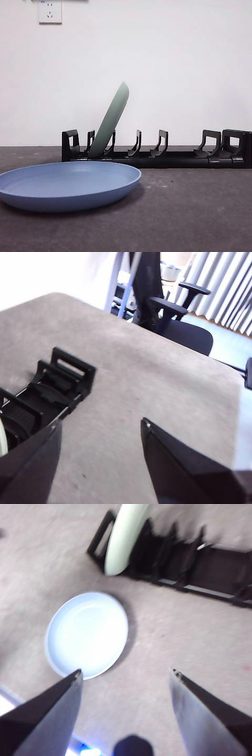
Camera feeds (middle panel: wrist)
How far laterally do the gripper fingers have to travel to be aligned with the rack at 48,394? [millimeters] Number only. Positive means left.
+118
